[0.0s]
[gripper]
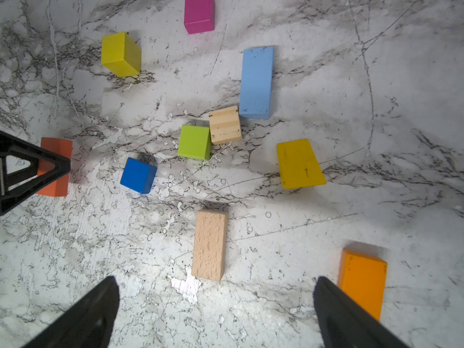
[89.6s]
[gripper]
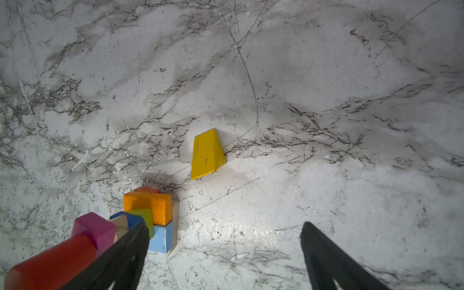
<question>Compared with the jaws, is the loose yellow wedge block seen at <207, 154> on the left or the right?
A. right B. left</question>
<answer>B. left</answer>
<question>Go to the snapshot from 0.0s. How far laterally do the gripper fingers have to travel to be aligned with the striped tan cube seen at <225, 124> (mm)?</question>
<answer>10 millimetres to the right</answer>
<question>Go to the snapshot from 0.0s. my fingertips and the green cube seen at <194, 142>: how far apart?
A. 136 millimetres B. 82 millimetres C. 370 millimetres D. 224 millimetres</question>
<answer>A. 136 millimetres</answer>
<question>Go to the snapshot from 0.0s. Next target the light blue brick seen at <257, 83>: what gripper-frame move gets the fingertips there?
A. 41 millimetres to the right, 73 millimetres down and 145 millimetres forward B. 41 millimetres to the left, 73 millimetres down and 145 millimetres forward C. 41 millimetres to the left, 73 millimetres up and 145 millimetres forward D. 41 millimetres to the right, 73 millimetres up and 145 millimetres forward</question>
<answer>D. 41 millimetres to the right, 73 millimetres up and 145 millimetres forward</answer>
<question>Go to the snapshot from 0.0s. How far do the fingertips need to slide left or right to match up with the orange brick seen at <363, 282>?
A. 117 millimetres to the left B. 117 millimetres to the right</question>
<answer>B. 117 millimetres to the right</answer>
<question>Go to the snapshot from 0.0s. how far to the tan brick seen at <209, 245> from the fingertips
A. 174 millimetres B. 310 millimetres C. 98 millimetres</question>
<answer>C. 98 millimetres</answer>
